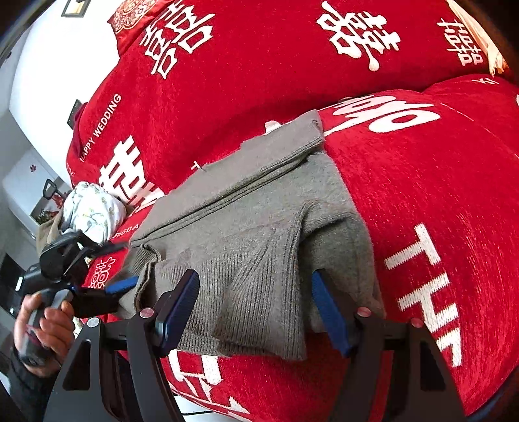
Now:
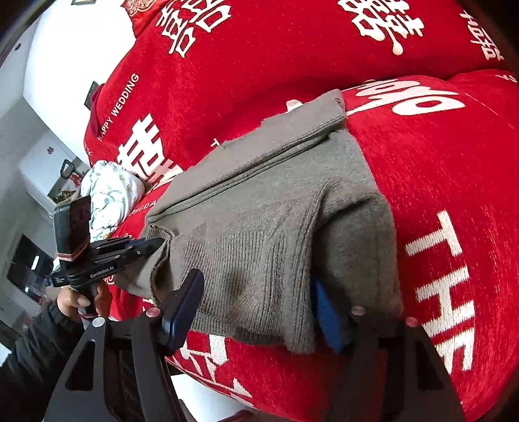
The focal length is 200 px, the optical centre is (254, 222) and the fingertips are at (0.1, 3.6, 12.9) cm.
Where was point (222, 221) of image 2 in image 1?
[207, 245]
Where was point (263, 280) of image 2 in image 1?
[249, 298]
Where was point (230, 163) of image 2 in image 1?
[211, 186]
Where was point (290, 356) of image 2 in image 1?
[281, 371]
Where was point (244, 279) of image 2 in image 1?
[232, 298]
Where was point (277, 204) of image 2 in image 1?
[260, 226]
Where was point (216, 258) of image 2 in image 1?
[203, 281]
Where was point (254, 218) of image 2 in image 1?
[237, 241]
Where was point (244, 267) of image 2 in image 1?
[231, 288]
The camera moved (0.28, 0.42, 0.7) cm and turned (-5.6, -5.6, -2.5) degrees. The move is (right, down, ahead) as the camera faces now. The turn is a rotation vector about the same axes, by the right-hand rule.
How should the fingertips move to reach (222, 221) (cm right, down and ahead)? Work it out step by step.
Match in image 1: (207, 245)
Lens distortion: small
With the camera's turn undone = (207, 245) rotated by (5.6, 5.6, 2.5) degrees = (227, 224)
Shift in x = 227 - 222 = 5 px, too small to triangulate
Estimated depth ≈ 19.2 cm
Right of the camera = (x - centre x) × depth / focal length = (222 - 254) × 19.2 / 200 = -3.1 cm
Down from the camera = (y - centre y) × depth / focal length = (221 - 222) × 19.2 / 200 = -0.1 cm
From the fingertips = (right, down, depth) - fingertips = (-3.1, -0.1, 19.2) - (0.1, 3.6, 12.9) = (-3.2, -3.7, 6.3) cm
Is that point where the fingertips would close? no
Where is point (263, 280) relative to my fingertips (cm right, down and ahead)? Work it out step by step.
Match in image 1: (249, 298)
Lens distortion: small
With the camera's turn undone = (249, 298) rotated by (5.6, 5.6, 2.5) degrees = (266, 277)
Shift in x = 266 - 263 = 3 px, too small to triangulate
Estimated depth ≈ 11.0 cm
Right of the camera = (x - centre x) × depth / focal length = (263 - 254) × 11.0 / 200 = 0.5 cm
Down from the camera = (y - centre y) × depth / focal length = (280 - 222) × 11.0 / 200 = 3.2 cm
From the fingertips = (right, down, depth) - fingertips = (0.5, 3.2, 11.0) - (0.1, 3.6, 12.9) = (0.4, -0.4, -1.9) cm
Is that point where the fingertips would close? yes
